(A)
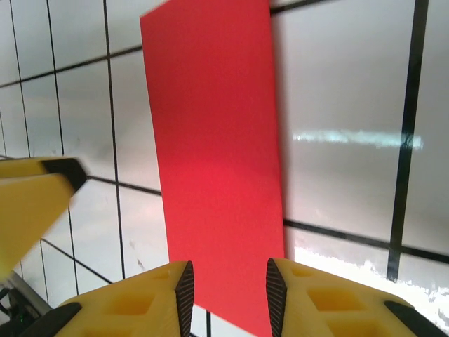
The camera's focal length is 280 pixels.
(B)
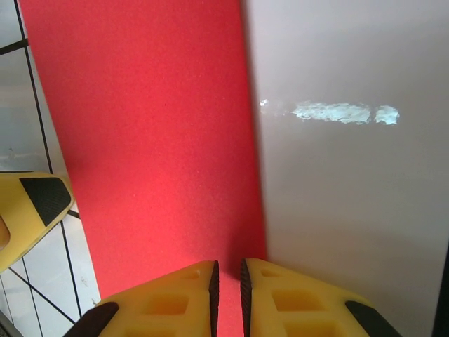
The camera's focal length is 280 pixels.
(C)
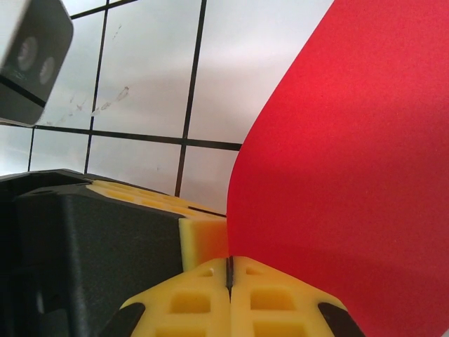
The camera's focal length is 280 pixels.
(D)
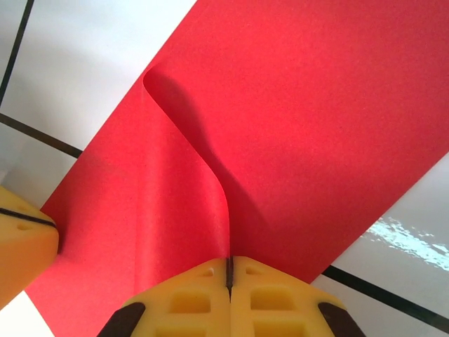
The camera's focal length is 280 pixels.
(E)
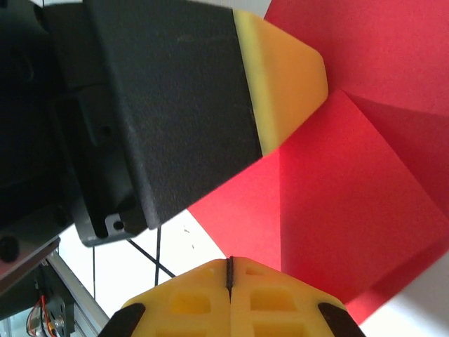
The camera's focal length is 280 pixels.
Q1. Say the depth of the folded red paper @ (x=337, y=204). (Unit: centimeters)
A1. 10.0

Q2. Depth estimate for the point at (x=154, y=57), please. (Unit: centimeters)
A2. 6.4

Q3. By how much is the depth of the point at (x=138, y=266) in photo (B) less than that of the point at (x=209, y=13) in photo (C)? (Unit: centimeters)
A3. 3.0

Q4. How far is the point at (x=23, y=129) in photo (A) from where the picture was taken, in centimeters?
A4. 35.0

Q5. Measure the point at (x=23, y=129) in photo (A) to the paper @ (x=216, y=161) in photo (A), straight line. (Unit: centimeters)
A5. 31.9

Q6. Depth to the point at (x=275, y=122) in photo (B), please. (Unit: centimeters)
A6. 7.9

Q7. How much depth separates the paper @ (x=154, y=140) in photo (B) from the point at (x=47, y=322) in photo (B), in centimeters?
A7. 15.4

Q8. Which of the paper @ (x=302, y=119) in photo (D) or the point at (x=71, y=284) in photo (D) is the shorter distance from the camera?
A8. paper @ (x=302, y=119) in photo (D)

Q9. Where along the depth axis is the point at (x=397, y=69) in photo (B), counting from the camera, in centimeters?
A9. 5.9

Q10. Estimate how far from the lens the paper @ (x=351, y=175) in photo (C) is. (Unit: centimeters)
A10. 11.5

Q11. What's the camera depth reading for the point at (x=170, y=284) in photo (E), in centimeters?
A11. 7.2

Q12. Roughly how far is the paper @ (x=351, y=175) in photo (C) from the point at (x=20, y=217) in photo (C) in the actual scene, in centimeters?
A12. 11.7

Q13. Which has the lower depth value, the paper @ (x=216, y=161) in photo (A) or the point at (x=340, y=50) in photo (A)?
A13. point at (x=340, y=50) in photo (A)

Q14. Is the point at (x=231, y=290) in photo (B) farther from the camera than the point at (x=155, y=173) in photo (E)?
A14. yes

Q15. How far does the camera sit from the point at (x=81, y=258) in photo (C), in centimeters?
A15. 7.8

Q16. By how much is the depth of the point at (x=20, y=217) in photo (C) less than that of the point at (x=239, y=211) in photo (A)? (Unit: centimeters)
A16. 7.8

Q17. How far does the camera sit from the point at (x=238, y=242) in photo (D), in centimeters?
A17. 9.3

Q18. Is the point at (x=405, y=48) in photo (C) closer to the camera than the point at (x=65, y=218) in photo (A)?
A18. yes

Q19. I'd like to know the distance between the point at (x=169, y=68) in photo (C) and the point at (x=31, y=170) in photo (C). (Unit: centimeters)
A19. 19.4

